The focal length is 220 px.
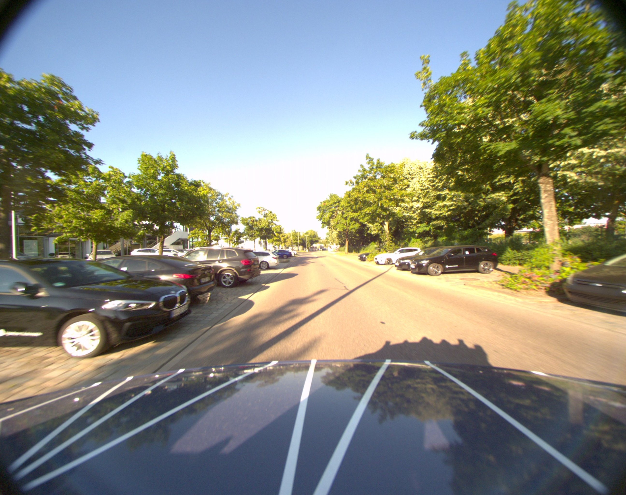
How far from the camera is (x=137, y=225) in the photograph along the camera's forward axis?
12.9 m

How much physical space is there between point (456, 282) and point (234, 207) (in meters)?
20.4

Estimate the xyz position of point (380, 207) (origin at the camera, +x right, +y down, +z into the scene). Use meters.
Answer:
(6.69, -4.27, 22.00)

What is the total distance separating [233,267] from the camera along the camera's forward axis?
8.69m

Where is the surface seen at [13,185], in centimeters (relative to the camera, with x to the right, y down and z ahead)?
(-894, -192, 654)

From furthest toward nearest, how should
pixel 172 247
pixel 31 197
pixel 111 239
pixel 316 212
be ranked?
pixel 316 212 > pixel 172 247 > pixel 111 239 > pixel 31 197

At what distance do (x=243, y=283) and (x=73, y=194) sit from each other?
13814mm

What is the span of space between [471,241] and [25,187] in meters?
24.8

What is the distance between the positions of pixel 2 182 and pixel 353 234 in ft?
152

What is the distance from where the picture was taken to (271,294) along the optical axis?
8263mm

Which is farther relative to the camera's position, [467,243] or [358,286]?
[467,243]

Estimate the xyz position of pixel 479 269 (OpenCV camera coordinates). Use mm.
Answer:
(8608, 1041, 11483)

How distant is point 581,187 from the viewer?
1092 cm

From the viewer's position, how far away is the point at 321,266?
19.0 metres

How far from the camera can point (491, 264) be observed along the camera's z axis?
11492 mm

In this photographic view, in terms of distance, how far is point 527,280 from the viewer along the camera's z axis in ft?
24.5

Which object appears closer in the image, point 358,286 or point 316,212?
point 358,286

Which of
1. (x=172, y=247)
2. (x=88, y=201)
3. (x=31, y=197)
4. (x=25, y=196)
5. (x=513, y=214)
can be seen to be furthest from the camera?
(x=172, y=247)

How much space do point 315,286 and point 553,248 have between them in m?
8.25

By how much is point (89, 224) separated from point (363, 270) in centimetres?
1771

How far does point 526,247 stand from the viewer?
1303 cm

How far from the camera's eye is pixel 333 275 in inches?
518

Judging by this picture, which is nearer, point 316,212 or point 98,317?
point 98,317
